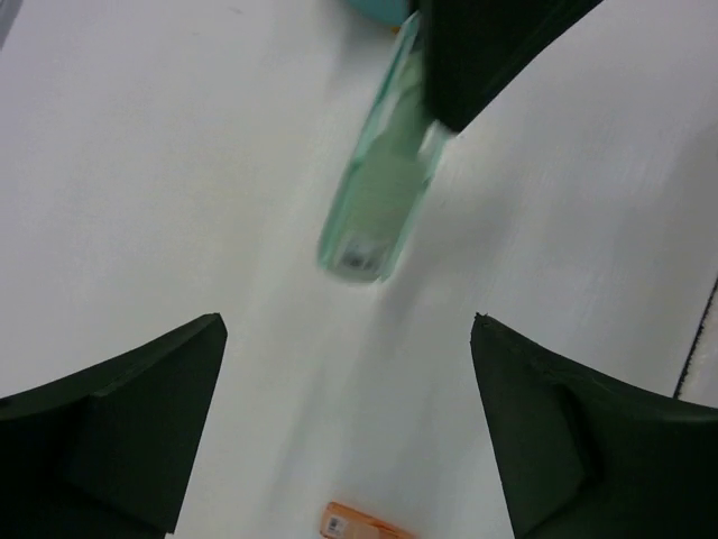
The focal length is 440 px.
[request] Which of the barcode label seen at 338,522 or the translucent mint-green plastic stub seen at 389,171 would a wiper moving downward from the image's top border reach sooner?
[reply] the translucent mint-green plastic stub
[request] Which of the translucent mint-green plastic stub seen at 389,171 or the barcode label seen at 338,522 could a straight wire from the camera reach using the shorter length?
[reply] the translucent mint-green plastic stub
